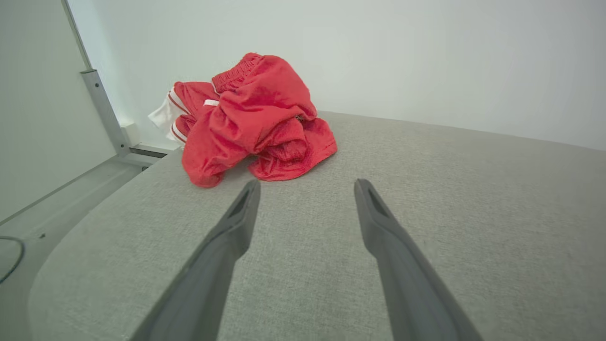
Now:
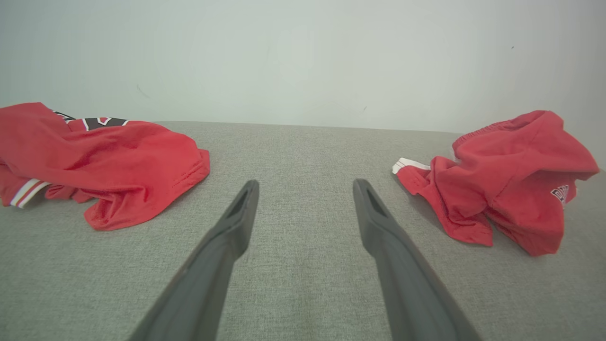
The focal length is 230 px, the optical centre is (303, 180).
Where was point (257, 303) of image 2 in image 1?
hidden
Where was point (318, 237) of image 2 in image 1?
[444, 216]
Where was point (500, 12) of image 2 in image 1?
out of view
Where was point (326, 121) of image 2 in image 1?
[429, 120]
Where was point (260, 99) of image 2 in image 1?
[365, 93]
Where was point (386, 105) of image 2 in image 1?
[500, 108]
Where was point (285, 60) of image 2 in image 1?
[397, 57]
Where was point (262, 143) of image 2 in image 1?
[377, 131]
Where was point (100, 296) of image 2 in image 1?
[270, 224]
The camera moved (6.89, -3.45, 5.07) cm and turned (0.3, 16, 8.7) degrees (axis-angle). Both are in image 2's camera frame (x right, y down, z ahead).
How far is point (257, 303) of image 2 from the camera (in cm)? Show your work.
Same point in image 1: hidden, so can't triangulate
Depth ~ 18.1 cm
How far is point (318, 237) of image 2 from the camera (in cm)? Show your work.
Same point in image 1: (444, 216)
Lens distortion: small
Corrected for the turn = (444, 216) rotated by (-0.3, -16, -8.7) degrees = (370, 198)
Shift in x = 370 - 318 = 52 px
Pixels from centre = 370 - 303 = 67 px
Depth = (focal length * move right - pixels from centre * move ahead) / shift = (230 * 6.89 - 67 * 5.07) / 52 = (1584.7 - 339.69) / 52 = 1245.01 / 52 = 23.9 cm
